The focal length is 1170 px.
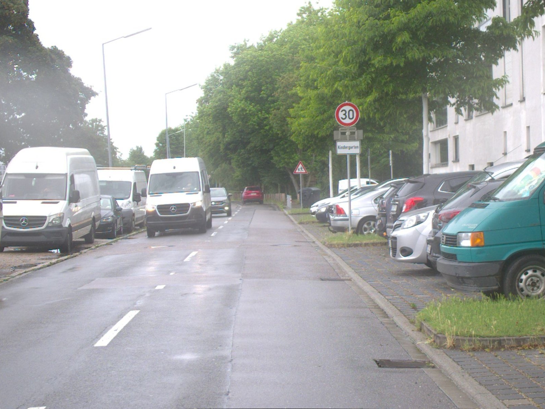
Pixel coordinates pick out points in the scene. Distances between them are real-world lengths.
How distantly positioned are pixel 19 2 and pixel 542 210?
170 feet

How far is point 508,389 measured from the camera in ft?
27.4

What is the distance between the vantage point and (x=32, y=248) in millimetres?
30570

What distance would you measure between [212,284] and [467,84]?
12685mm

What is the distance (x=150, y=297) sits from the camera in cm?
1553

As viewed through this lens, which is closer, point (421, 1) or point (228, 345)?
point (228, 345)

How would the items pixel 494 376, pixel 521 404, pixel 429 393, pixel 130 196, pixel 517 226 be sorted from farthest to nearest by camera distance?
1. pixel 130 196
2. pixel 517 226
3. pixel 494 376
4. pixel 429 393
5. pixel 521 404

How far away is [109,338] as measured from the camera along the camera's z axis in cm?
1122

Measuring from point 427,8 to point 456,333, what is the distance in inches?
669

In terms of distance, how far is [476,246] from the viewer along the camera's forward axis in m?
13.0

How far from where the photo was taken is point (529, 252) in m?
12.9

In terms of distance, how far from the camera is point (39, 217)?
97.0ft

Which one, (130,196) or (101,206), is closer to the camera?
(101,206)

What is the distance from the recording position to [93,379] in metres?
8.97

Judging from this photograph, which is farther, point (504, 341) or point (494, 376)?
point (504, 341)

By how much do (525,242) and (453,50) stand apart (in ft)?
49.4

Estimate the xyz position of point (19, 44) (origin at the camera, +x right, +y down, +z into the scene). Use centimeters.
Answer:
(-1421, -896, 6568)

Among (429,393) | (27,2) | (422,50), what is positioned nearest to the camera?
(429,393)

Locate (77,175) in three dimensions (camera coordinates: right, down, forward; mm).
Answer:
(-5154, -756, 30900)

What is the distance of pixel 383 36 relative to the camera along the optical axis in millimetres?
27260

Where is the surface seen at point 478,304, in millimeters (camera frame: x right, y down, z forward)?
(2167, 1044, 12286)

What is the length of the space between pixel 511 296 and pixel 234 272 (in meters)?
8.05

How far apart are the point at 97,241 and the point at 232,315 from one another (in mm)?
21477
